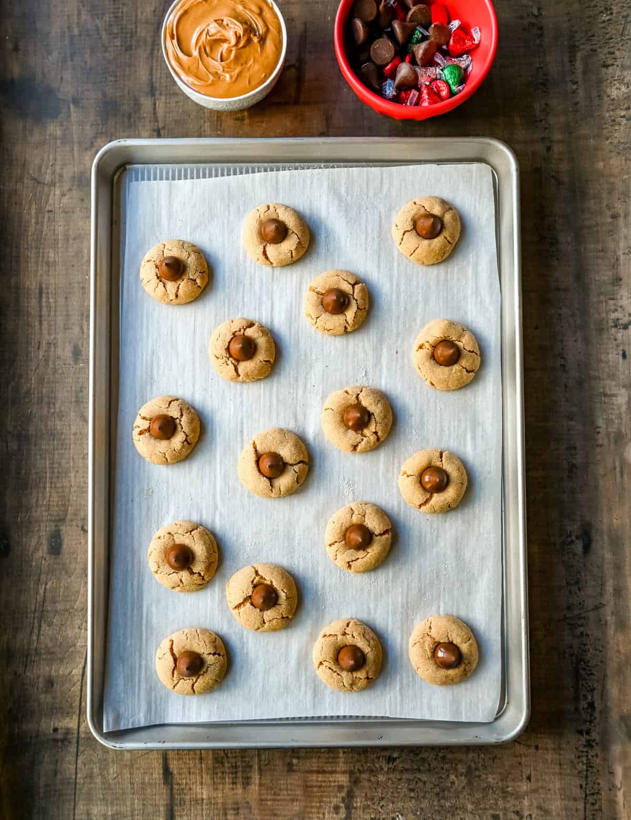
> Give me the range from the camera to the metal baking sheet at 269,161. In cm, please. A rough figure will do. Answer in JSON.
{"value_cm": 76}
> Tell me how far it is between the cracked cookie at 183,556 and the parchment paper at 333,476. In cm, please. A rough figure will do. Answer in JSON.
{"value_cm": 13}
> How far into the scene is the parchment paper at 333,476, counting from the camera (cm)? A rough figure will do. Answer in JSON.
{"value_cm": 75}
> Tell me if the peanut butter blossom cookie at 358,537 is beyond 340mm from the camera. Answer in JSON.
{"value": true}
